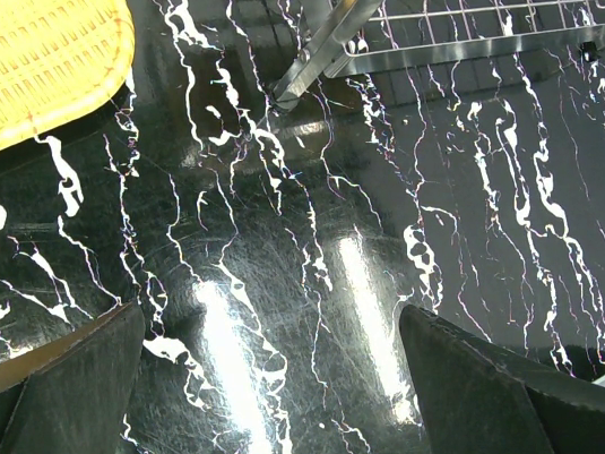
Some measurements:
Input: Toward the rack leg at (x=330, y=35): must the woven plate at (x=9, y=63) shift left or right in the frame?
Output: right
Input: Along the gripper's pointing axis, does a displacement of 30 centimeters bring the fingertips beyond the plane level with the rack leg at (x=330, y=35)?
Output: yep
